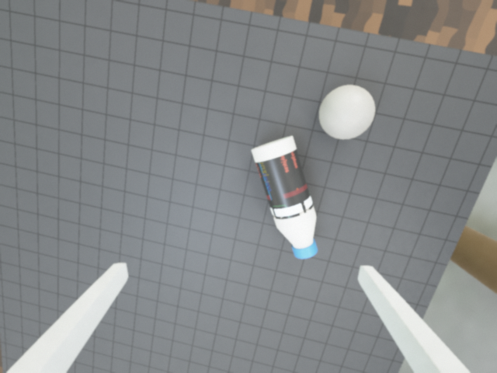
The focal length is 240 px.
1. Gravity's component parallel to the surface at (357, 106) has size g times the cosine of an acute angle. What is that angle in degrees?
79 deg
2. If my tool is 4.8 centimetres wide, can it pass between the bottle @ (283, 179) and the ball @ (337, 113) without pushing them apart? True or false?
false
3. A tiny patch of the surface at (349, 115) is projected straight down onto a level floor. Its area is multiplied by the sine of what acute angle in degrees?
79 deg
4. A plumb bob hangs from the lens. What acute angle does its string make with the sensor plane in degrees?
76 deg
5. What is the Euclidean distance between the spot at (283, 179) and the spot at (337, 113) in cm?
8.6 centimetres
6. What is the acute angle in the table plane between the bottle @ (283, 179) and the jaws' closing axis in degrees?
70 deg
